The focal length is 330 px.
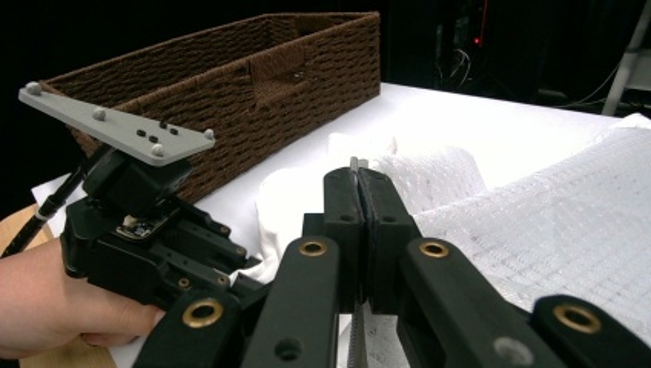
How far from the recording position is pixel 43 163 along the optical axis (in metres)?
0.772

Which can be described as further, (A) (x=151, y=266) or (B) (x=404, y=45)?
(B) (x=404, y=45)

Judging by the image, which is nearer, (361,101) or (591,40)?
(361,101)

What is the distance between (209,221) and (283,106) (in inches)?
8.31

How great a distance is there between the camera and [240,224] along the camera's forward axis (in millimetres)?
319

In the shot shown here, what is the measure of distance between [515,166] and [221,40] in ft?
1.649

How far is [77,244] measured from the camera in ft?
0.551

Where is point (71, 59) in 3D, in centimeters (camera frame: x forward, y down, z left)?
(75.0, -28.3, 57.4)

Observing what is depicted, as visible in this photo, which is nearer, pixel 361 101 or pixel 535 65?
pixel 361 101

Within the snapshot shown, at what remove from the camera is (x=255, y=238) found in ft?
0.981

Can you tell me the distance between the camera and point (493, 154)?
1.138 feet

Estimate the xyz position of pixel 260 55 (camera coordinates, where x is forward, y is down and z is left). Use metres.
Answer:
(0.356, -0.137, 0.069)

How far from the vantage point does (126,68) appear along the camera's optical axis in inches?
19.21

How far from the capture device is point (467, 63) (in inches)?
68.83

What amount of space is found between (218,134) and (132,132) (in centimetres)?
18.7

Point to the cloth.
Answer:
[553, 223]

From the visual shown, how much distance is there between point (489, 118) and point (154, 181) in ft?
1.254

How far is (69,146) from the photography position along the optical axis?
79.9cm
